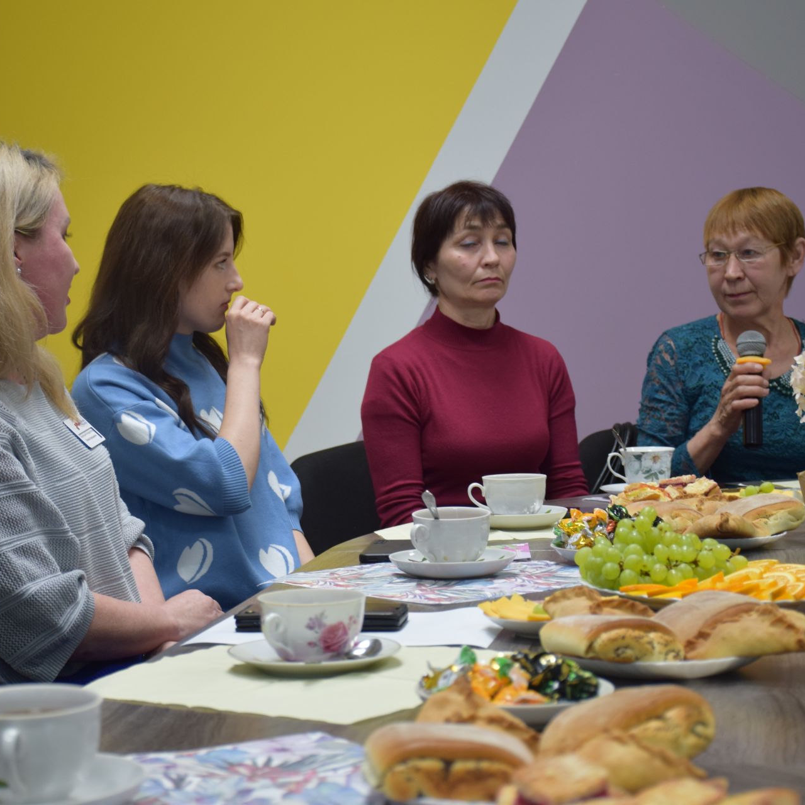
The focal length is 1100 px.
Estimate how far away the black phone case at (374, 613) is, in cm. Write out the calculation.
Edges: (234, 615), (408, 614)
True size ~ 17.6 cm
Size in the image = sqrt((408 - 234)**2 + (615 - 614)**2) = 174 px
Distance from the camera = focal length * true size / size in the image = 1100 * 17.6 / 174 = 111.3 cm
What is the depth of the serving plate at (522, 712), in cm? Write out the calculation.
Edges: (416, 694), (614, 689)
True size ~ 13.1 cm
Size in the image = sqrt((614 - 416)**2 + (694 - 689)**2) = 198 px
Distance from the camera = focal length * true size / size in the image = 1100 * 13.1 / 198 = 72.8 cm
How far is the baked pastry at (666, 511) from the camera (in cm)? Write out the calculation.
Edges: (626, 504), (689, 528)
True size ~ 9.4 cm
Size in the image = sqrt((689 - 626)**2 + (528 - 504)**2) = 67 px
Distance from the camera = focal length * true size / size in the image = 1100 * 9.4 / 67 = 154.3 cm
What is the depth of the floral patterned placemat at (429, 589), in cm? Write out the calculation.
Edges: (278, 581), (580, 573)
True size ~ 37.2 cm
Size in the image = sqrt((580 - 278)**2 + (581 - 573)**2) = 302 px
Distance from the camera = focal length * true size / size in the image = 1100 * 37.2 / 302 = 135.5 cm
